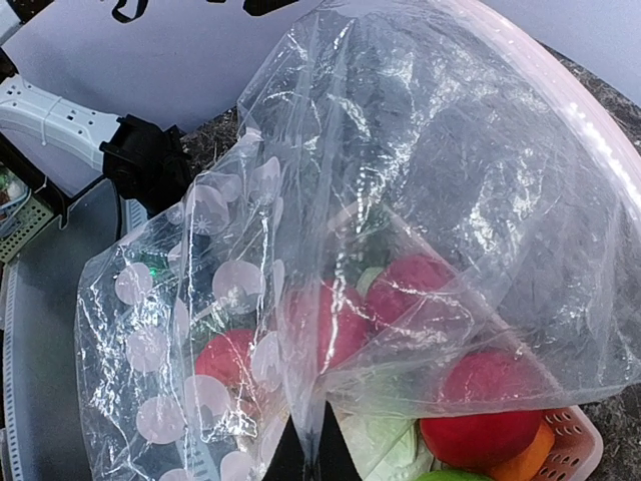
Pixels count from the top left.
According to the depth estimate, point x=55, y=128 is 33 cm from the camera.
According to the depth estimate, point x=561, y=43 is 47 cm from the camera.
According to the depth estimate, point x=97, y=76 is 46 cm from the camera.
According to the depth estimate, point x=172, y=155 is 45 cm from the camera.
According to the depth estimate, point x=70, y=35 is 38 cm from the camera.
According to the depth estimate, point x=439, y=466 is 18 cm from the camera.
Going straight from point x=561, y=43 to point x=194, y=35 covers 69 cm.
